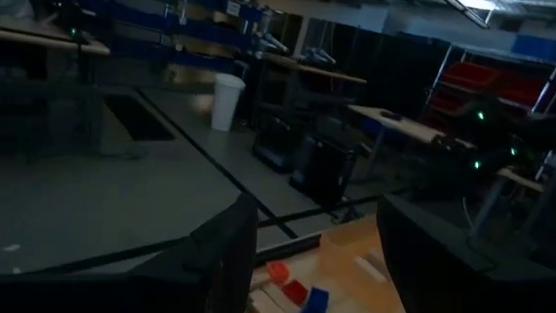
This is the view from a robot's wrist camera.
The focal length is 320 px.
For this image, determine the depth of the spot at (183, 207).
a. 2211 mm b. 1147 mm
a
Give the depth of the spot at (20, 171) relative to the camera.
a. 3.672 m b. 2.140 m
b
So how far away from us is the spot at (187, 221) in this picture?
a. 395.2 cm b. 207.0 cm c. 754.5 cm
b
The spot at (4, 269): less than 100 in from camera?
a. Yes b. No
a
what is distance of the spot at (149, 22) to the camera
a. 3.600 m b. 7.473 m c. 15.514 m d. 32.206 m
a
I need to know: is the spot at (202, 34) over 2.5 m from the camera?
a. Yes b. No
a
